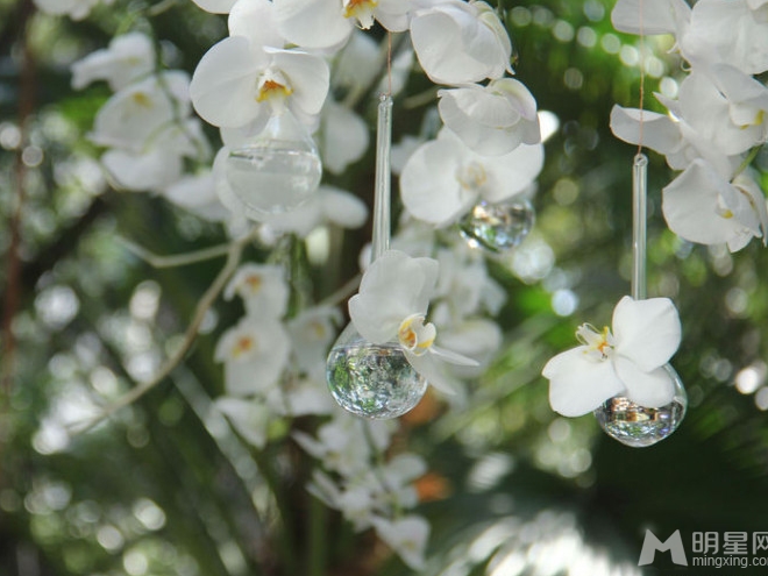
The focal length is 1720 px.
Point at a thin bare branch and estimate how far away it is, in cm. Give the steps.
Position in the image: (183, 345)
Endpoints: (76, 435), (253, 230)
Apparent size = √((253 - 76)² + (435 - 230)²) = 271 px
True size ≈ 23.6 cm
Depth = focal length · true size / apparent size = 1720 · 23.6 / 271 = 149.8 cm
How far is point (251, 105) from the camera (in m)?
1.12
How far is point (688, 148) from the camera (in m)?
1.17
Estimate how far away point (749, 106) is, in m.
1.11
